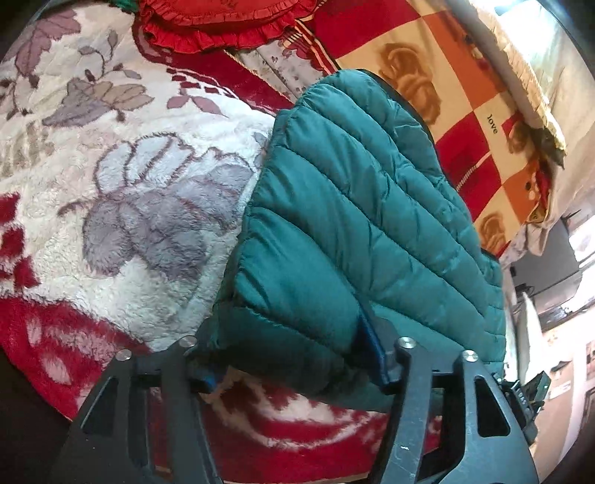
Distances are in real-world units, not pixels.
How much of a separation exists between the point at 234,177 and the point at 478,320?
24.2 centimetres

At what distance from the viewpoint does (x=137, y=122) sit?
0.500ft

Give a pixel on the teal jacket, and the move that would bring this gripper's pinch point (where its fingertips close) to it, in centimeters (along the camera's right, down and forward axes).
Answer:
(356,231), offset (3.2, -4.1, -1.5)

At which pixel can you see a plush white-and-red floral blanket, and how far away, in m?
(123, 208), 0.117 m

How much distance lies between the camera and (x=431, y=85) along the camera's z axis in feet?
1.15

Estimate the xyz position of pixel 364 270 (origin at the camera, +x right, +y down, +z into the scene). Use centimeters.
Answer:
(3.7, 1.3, 11.5)

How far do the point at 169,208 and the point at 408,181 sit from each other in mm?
169

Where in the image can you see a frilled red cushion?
(222, 18)

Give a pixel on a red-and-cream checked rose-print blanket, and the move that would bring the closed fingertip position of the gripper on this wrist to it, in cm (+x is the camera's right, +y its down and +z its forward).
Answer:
[461, 93], offset (39.9, -39.4, 21.5)

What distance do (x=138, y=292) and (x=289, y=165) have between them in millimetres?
106

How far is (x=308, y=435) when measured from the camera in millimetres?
126

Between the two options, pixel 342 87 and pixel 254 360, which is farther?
pixel 342 87

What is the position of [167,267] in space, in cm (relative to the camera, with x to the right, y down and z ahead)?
(-7.3, 1.3, 11.7)

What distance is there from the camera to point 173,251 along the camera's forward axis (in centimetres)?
12.2

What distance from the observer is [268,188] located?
0.10 meters

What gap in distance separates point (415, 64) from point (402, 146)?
1.278 ft

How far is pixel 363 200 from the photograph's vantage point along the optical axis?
124 millimetres

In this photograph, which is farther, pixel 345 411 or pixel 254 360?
pixel 345 411

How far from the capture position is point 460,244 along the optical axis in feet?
0.54

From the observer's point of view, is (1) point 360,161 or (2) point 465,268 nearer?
(1) point 360,161

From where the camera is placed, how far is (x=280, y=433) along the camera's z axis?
0.386 ft
